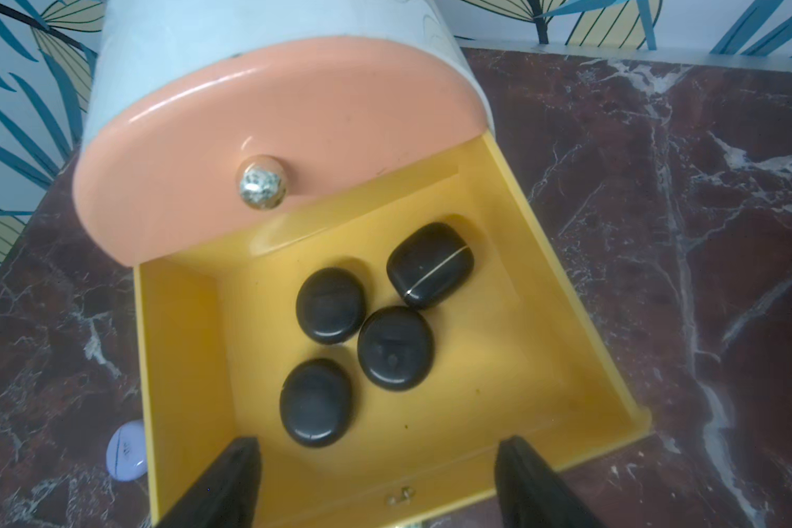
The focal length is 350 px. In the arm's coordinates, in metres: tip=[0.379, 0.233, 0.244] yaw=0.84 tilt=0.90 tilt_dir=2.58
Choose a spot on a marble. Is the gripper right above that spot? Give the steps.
Marble: at (704, 181)
Spot straight below the gripper: (421, 437)
Error right in the image: about 0.254 m
Error up in the image: about 0.193 m
Image right, in the arm's axes = (cos(yaw), sin(yaw)) = (cos(0.84), sin(0.84)) = (0.667, 0.745)
Image up, in the arm's axes = (-sin(yaw), cos(yaw)) = (-0.745, 0.667)
Move = error right * image right + error up * image up = 0.254 * (0.667, 0.745) + 0.193 * (-0.745, 0.667) = (0.026, 0.318) m
Goal = tip + move = (0.379, 0.233) + (0.026, 0.318) = (0.405, 0.551) m
Distance to move = sqrt(0.026^2 + 0.318^2) = 0.319 m
Lined up (within 0.02 m)? 0.319 >= 0.02, so no
